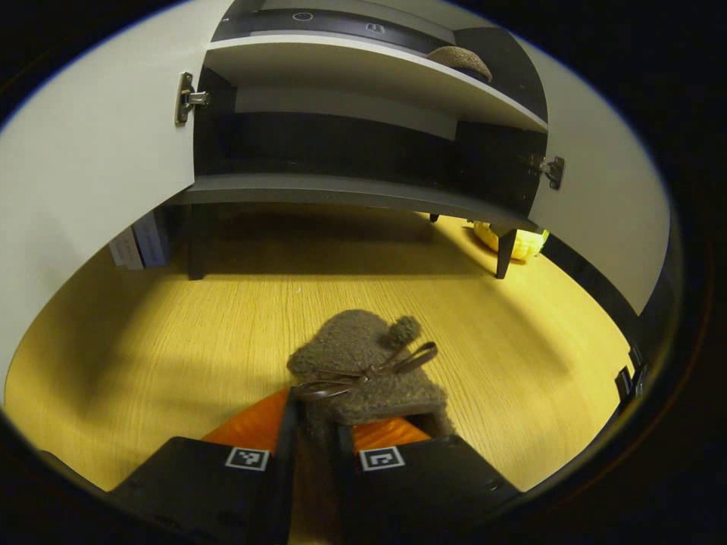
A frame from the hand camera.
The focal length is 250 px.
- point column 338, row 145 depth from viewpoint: 16.9 inches
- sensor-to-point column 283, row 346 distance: 7.5 inches
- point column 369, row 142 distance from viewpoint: 17.5 inches
